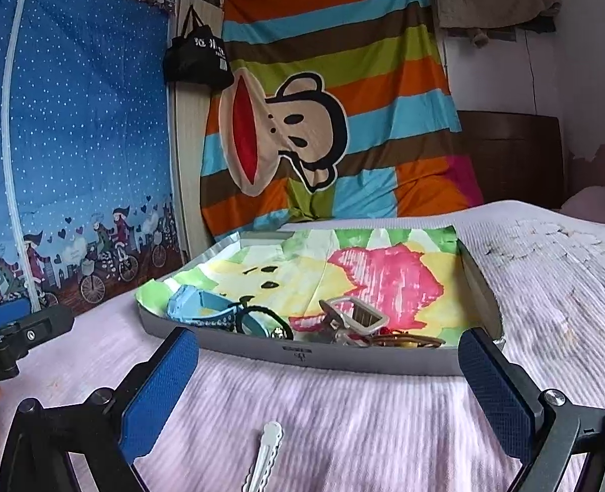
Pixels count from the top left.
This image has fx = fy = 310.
Input: Tell me the distance from the camera to the white hair clip near x=264, y=460. In cm, please.
Output: Around 15.8cm.
Input: Quick one: the spot at x=452, y=205 or the spot at x=332, y=354, which is farther out from the camera?
Output: The spot at x=452, y=205 is farther.
Input: Please tell me the depth of the spot at x=405, y=327 as seen from the camera. In cm, please.
Output: Depth: 27.5cm.
Input: Let me know the depth of the spot at x=97, y=270. In cm, please.
Output: 84.5cm or so.
Input: which of the spot at x=482, y=109 and the spot at x=330, y=428 does the camera see from farther away
Output: That would be the spot at x=482, y=109.
Input: distance from camera to the spot at x=329, y=72? In cm, please.
Output: That's 146.8cm.
Input: how far the white hair clip near x=264, y=460 from the spot at x=332, y=354
In cm, please.
Output: Estimated: 9.5cm.
